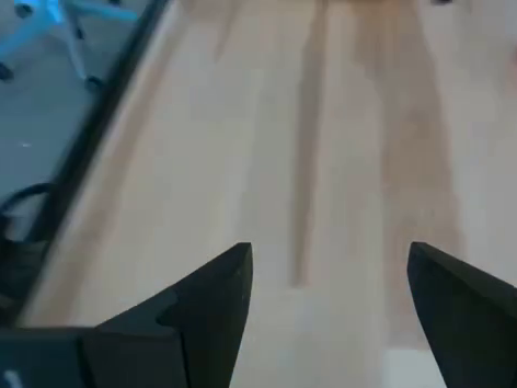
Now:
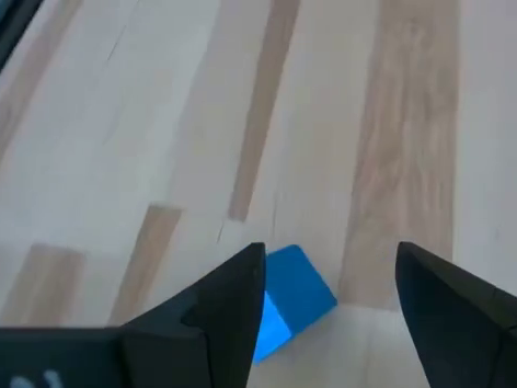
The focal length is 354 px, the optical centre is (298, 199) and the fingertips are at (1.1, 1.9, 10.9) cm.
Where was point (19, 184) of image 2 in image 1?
[116, 268]
